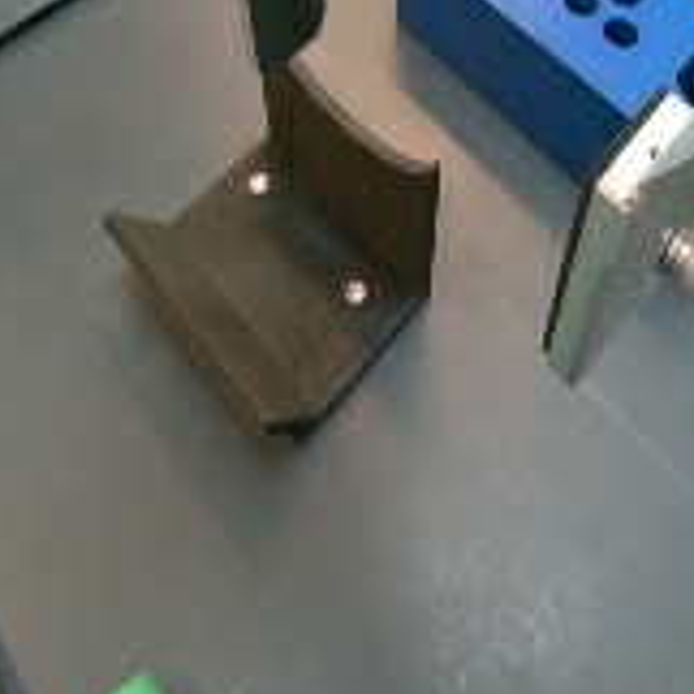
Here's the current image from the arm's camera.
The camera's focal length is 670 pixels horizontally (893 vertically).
The distance between the lens and the fixture at pixel (278, 273) is 14 in.
Taking point (609, 515) as the reference, the blue board at pixel (558, 28) is farther away by 2 in.
Of the two, point (484, 303) and point (683, 191), the one nearest the camera is point (683, 191).
The depth of point (342, 364) is 13 in.
Relative to the camera, point (566, 204) sits at a depth of 14 in.
